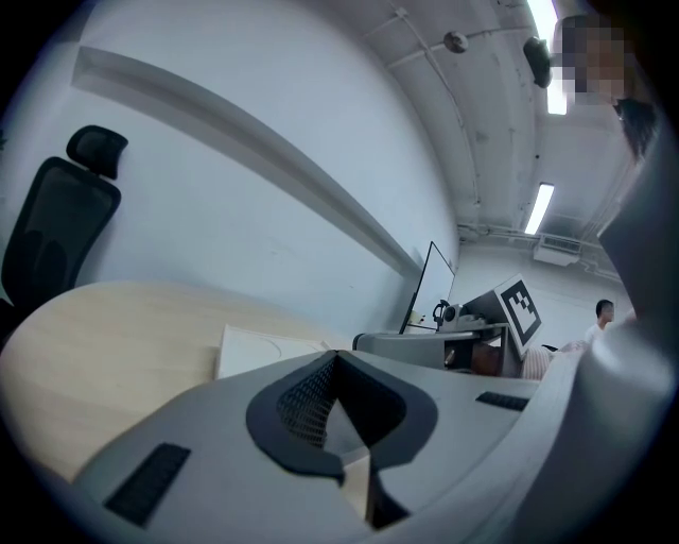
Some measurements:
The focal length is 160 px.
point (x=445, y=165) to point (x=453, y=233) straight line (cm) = 137.5
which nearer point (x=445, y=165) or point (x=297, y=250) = point (x=297, y=250)
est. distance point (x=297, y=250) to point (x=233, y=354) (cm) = 72.4
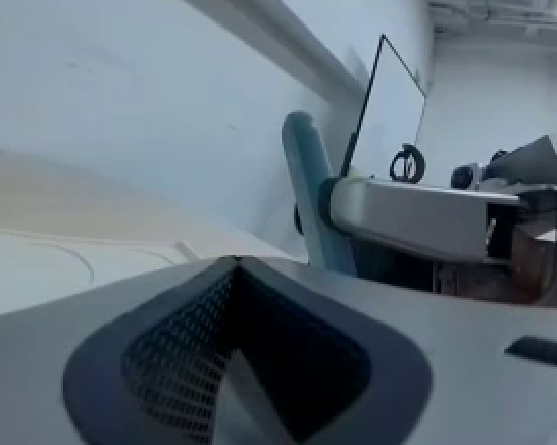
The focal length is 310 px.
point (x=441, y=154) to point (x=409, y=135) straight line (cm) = 179.8
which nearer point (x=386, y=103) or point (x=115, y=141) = point (x=115, y=141)
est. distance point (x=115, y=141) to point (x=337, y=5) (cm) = 115.4
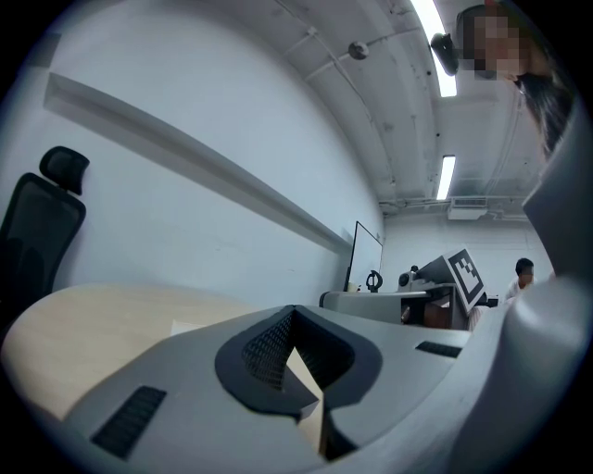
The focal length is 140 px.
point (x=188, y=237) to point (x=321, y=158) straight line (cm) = 134.2
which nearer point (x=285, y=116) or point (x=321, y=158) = point (x=285, y=116)
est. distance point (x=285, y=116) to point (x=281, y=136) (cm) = 24.6
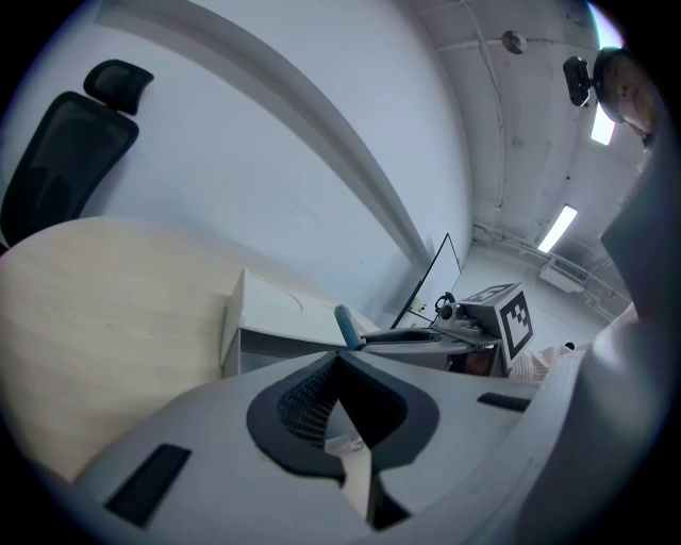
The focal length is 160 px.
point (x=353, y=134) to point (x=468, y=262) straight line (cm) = 399.9
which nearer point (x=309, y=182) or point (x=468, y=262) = point (x=309, y=182)
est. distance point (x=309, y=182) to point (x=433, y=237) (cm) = 138.9
